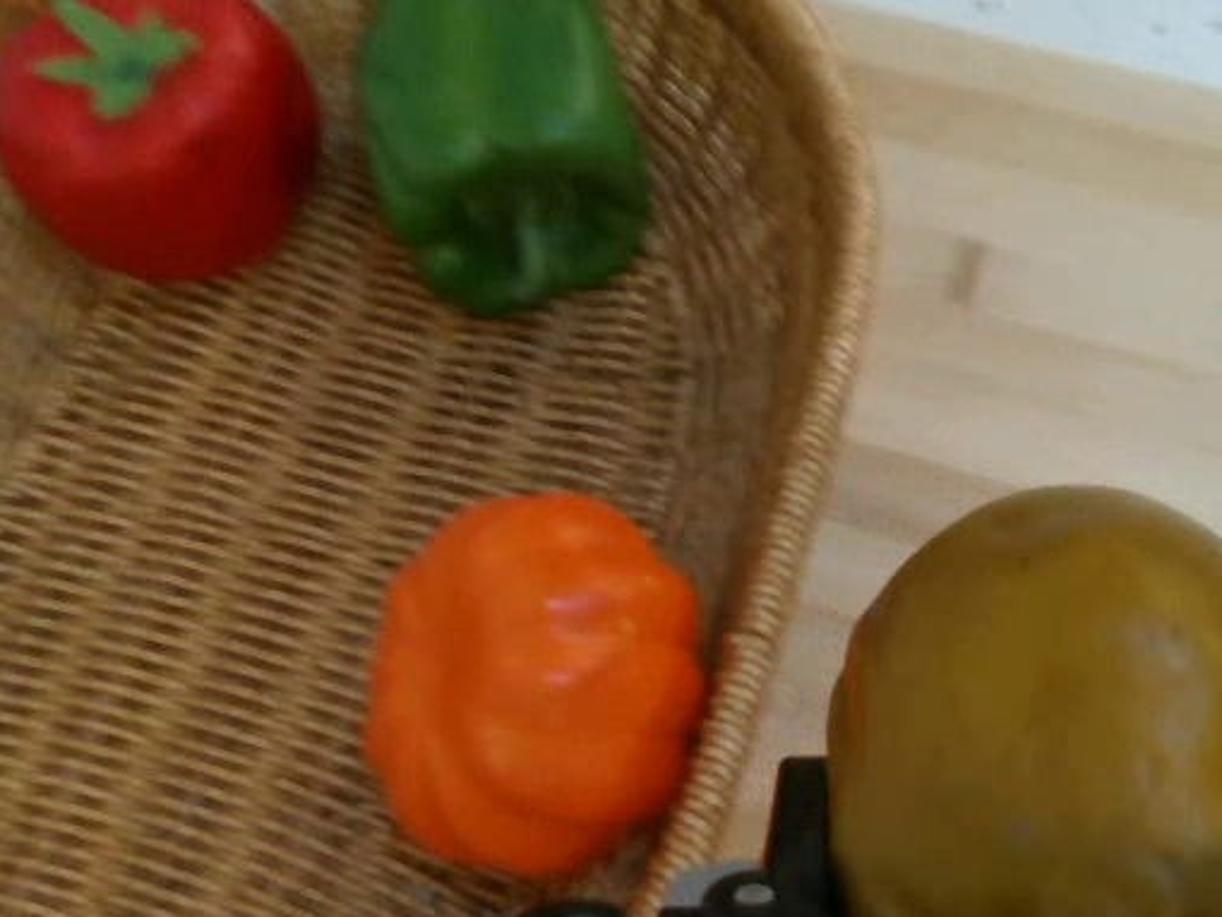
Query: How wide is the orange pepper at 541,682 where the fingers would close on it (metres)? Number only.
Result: 0.073
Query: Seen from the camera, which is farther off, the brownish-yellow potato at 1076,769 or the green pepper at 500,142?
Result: green pepper
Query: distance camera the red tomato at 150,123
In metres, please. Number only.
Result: 0.348
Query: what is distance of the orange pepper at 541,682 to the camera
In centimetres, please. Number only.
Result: 28.8
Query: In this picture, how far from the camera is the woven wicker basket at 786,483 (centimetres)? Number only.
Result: 30.2
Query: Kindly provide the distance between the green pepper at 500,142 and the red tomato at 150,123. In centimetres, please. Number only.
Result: 8.5
